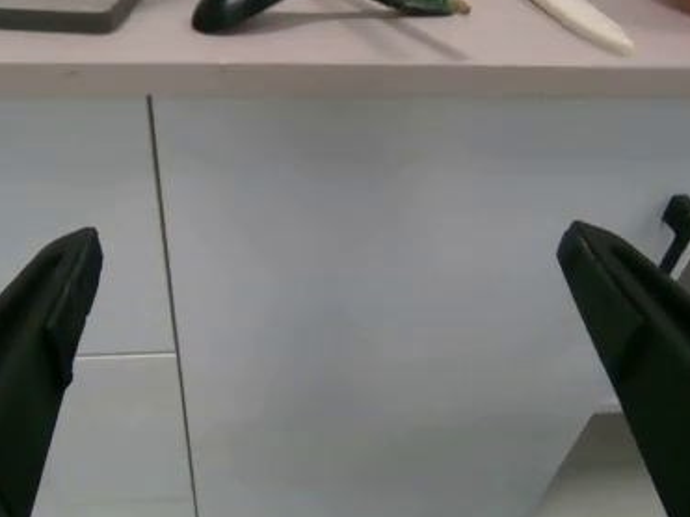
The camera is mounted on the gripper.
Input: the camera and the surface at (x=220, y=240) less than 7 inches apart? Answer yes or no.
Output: No.
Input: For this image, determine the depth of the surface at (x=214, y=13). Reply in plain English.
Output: It's roughly 13.3 inches from the lens.
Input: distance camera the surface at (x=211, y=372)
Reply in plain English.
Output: Its depth is about 18.8 inches.
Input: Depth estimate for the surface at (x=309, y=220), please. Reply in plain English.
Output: I'd estimate 15.7 inches.
